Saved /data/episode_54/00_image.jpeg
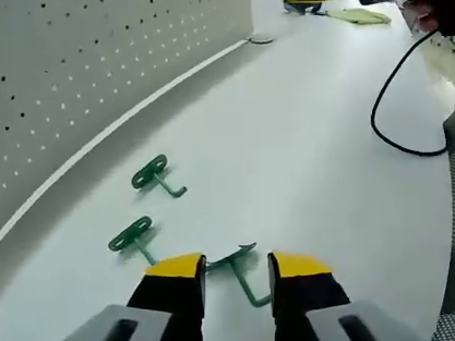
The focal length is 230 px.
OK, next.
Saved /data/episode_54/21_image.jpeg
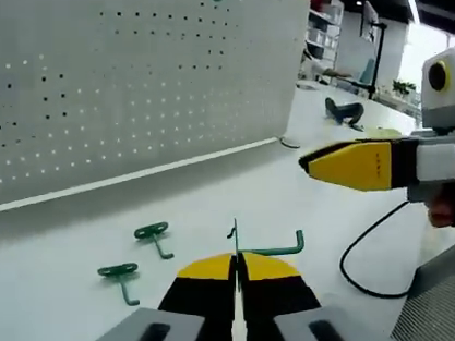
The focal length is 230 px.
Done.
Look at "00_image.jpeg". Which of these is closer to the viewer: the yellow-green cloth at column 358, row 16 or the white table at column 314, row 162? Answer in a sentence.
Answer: That would be the white table.
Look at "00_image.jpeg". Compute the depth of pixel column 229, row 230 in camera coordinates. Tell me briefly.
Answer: Around 181 millimeters.
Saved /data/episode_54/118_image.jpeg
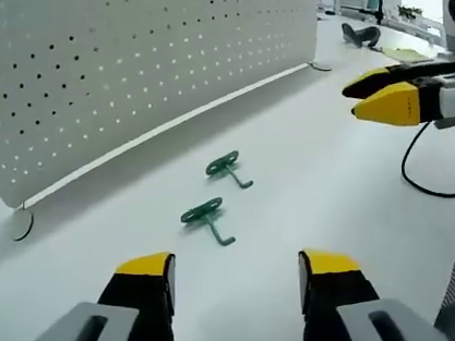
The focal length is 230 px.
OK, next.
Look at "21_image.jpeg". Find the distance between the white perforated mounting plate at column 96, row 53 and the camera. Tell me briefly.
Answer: Around 236 millimeters.
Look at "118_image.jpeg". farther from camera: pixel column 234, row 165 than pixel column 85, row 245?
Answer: Yep
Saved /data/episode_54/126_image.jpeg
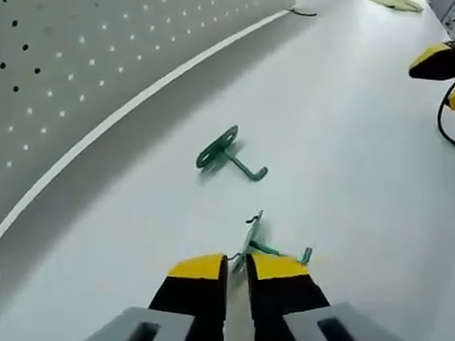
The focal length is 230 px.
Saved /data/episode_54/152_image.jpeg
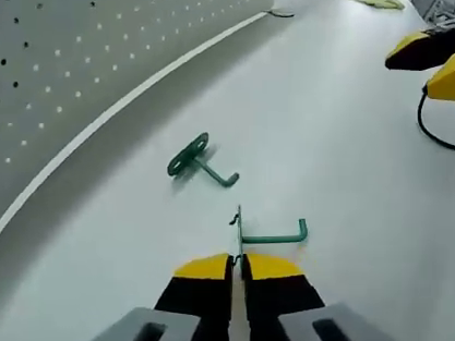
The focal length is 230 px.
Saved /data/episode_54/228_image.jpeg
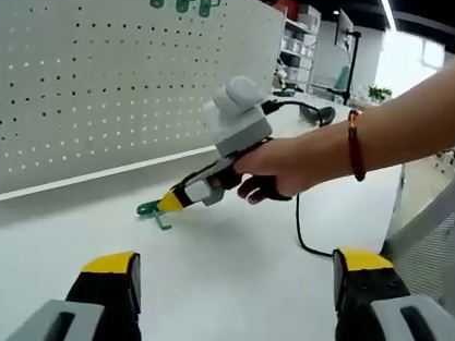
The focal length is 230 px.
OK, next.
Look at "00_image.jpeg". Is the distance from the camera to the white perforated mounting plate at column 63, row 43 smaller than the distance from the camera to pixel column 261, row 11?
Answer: Yep
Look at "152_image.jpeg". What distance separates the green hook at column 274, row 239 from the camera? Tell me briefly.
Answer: Depth: 144 millimeters.
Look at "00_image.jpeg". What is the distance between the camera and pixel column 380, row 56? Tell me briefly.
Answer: About 361 millimeters from the camera.
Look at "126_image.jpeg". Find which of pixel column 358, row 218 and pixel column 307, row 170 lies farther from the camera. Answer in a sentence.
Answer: It would be pixel column 307, row 170.
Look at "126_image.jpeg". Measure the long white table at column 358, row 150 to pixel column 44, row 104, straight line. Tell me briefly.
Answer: About 286 millimeters.
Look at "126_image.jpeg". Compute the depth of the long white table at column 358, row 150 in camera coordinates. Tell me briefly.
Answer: 173 millimeters, roughly.
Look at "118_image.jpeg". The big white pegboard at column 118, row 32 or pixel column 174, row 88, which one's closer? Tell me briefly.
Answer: the big white pegboard at column 118, row 32
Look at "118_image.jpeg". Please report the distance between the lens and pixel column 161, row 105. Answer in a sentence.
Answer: That's 323 millimeters.
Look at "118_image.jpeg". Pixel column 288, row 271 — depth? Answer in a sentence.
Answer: I'd say 180 millimeters.
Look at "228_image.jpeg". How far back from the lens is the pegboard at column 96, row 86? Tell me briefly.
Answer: 300 millimeters, roughly.
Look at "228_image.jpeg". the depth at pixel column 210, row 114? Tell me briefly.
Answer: About 247 millimeters.
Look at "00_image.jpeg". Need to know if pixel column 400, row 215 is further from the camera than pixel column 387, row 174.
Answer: Nope
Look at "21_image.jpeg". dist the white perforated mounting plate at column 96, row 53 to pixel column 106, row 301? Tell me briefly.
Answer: About 291 millimeters.
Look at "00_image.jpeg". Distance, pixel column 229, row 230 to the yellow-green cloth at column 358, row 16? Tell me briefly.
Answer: 840 millimeters or so.
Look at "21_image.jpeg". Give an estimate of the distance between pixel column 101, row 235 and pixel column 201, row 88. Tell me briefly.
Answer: Around 275 millimeters.
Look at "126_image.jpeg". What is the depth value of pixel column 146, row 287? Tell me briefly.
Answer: About 132 millimeters.
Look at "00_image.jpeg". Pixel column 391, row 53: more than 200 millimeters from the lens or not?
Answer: Yep
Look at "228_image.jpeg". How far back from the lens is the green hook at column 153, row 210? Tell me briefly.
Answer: Roughly 316 millimeters.
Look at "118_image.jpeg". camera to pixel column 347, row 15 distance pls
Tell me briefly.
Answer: 1676 millimeters or so.
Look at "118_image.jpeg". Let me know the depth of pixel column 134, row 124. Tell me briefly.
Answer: Approximately 309 millimeters.
